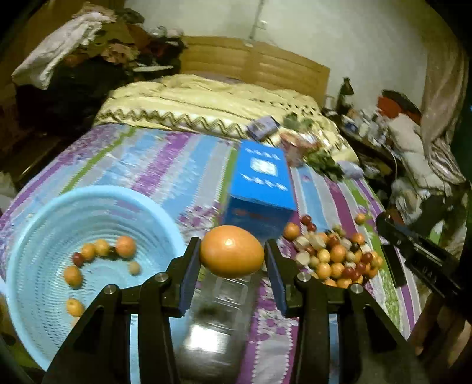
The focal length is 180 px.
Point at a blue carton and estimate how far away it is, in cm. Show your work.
Location: (261, 204)
Edge pixels: (231, 185), (295, 202)
Span in pixels = √((295 − 231)² + (202 − 185)²) = 66 px
Actual span ≈ 8.2 cm
Depth = focal length × actual span ÷ span in pixels = 180 × 8.2 ÷ 66 = 22.4 cm
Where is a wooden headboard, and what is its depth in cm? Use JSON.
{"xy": [262, 64], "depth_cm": 132.6}
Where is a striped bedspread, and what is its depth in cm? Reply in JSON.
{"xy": [184, 171], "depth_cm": 52.8}
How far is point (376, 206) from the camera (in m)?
0.585
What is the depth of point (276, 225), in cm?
22.5
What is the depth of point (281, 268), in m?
0.086
